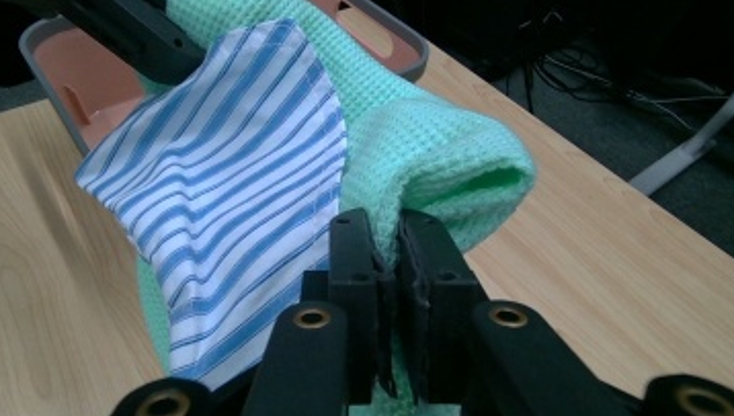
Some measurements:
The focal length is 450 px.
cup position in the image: not in view
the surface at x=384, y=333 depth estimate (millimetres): 87
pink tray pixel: x=392, y=39
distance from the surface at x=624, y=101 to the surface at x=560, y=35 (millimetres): 360
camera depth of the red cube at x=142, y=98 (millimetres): not in this picture
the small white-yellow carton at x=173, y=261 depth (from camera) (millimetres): not in frame
